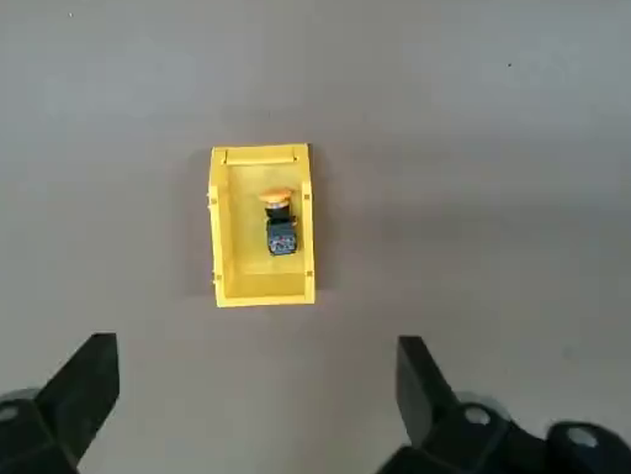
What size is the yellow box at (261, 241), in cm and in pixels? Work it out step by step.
Real span ≈ 18.3 cm
Edge pixels: (258, 147), (264, 303)
Span in the image = sqrt((264 - 258)^2 + (303 - 147)^2) = 156 px
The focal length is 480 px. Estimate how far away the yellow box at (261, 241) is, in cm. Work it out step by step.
Distance from the camera = focal length * real span / span in the image = 480 * 18.3 / 156 = 56.3 cm
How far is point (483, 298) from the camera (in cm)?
62.8
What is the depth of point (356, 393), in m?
0.65
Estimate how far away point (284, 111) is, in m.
0.59
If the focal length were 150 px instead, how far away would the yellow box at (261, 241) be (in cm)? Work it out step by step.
Distance from the camera = focal length * real span / span in the image = 150 * 18.3 / 156 = 17.6 cm
